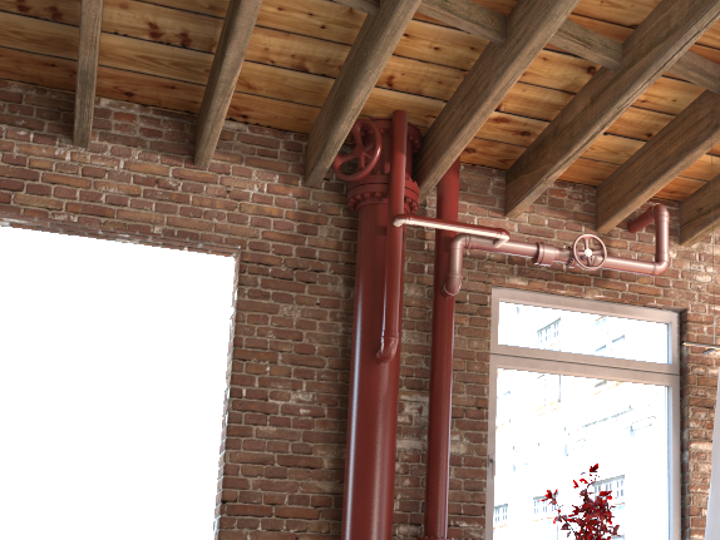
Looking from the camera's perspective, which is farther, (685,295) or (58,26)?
(685,295)

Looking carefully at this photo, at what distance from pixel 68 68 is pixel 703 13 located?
10.1 feet

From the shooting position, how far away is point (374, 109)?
19.6 ft

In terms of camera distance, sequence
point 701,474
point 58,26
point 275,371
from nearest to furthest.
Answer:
point 58,26, point 275,371, point 701,474

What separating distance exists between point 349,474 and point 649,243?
2.44 m

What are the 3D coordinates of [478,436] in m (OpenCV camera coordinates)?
(0.65, 0.92, 6.04)

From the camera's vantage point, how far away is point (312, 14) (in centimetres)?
519

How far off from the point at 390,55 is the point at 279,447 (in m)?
2.08

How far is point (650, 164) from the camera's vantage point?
602 centimetres

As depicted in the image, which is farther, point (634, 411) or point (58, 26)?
point (634, 411)

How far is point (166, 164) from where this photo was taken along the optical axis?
604 cm

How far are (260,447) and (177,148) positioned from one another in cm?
163

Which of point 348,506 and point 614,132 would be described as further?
point 614,132

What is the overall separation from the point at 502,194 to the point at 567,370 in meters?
1.10

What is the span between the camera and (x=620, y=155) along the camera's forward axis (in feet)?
20.6

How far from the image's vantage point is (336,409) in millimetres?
5887

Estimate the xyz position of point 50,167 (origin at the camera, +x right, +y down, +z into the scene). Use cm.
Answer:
(-152, -50, 588)

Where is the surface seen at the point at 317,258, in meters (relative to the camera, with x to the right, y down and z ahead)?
(-0.22, -0.06, 6.10)

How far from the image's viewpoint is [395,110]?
596 centimetres

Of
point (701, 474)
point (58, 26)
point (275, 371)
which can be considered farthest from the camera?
point (701, 474)

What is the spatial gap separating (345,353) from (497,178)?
1.42 meters

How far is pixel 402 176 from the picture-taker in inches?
230

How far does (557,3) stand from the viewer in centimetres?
450
